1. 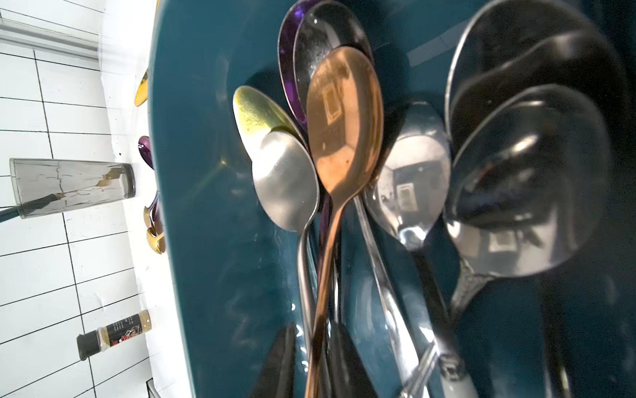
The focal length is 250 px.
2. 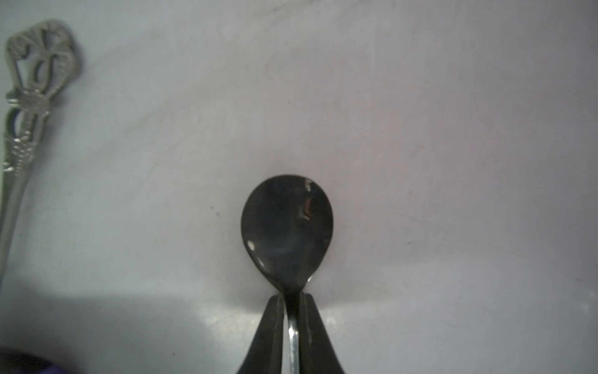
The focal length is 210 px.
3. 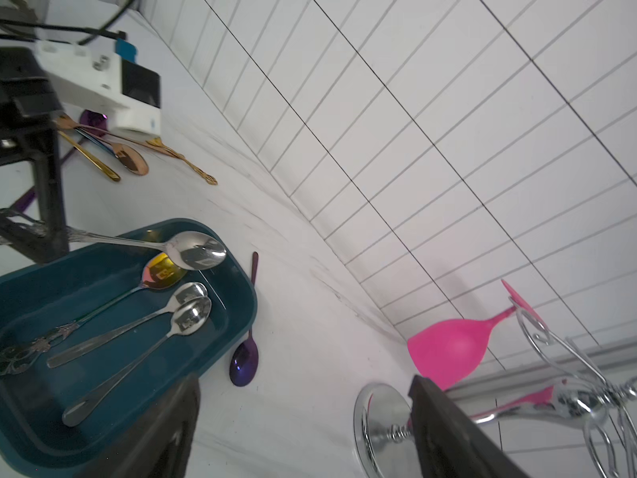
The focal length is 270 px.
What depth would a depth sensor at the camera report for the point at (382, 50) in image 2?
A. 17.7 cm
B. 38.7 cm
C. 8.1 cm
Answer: C
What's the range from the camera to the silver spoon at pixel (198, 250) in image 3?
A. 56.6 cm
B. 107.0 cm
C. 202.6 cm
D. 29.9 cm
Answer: D
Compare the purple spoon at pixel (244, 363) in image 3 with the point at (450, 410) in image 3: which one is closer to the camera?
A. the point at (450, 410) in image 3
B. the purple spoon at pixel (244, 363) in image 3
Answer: A
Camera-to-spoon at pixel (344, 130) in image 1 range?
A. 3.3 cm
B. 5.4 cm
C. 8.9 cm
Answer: C
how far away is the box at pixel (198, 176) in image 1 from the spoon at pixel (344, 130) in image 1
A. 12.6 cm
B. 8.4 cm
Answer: B
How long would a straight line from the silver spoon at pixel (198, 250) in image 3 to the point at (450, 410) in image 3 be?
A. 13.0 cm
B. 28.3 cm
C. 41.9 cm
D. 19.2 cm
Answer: B
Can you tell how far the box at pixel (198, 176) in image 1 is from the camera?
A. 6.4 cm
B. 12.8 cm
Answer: B
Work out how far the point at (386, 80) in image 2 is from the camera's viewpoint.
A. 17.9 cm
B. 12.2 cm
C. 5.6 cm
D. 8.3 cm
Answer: D
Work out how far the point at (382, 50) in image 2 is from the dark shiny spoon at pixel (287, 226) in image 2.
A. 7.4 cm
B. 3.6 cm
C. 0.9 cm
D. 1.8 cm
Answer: A
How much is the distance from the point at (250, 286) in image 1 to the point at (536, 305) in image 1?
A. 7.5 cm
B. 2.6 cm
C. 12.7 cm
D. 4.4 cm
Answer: C
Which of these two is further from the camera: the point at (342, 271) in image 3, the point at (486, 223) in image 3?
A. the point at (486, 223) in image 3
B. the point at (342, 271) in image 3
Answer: B
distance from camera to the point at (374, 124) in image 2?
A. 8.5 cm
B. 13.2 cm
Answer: A
